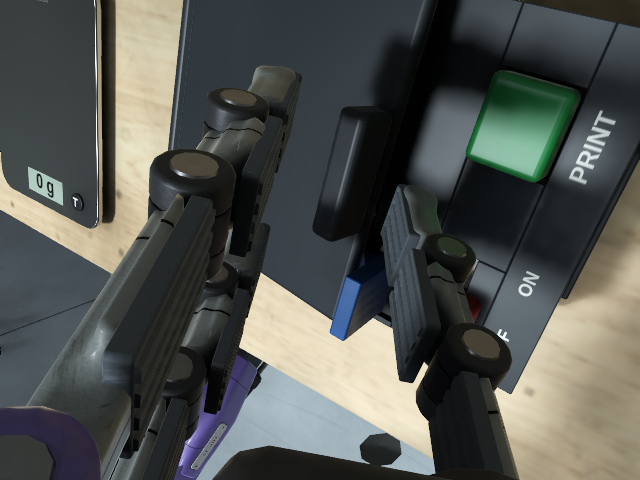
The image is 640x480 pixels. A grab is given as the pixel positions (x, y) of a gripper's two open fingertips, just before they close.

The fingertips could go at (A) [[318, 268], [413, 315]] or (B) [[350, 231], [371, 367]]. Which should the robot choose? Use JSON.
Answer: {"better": "A", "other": "blocked"}

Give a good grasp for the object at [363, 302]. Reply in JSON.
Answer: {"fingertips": [[331, 284], [391, 318]]}

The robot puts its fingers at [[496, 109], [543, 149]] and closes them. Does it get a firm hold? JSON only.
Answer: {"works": false, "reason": "too_narrow"}

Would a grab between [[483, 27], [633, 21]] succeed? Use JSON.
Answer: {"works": false, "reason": "misses"}

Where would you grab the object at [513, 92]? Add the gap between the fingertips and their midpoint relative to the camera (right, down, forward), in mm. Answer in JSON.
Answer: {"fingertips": [[455, 104], [598, 148]], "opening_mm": 51, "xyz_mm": [71, -40, 179]}

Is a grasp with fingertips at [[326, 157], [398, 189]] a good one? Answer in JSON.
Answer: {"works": true}

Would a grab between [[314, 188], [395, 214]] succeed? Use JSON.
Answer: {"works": true}

